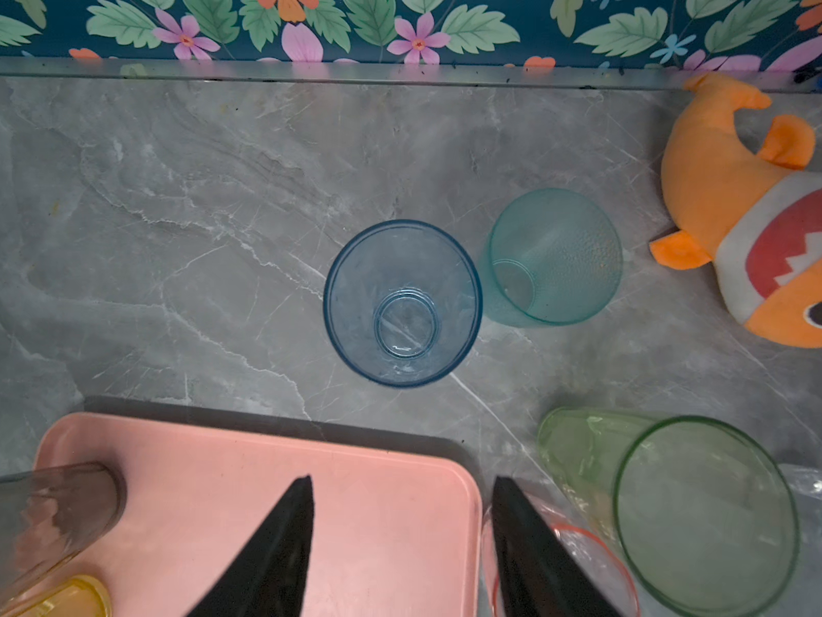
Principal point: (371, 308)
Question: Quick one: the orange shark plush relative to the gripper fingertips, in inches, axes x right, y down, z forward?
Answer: (10.8, -4.2, 6.2)

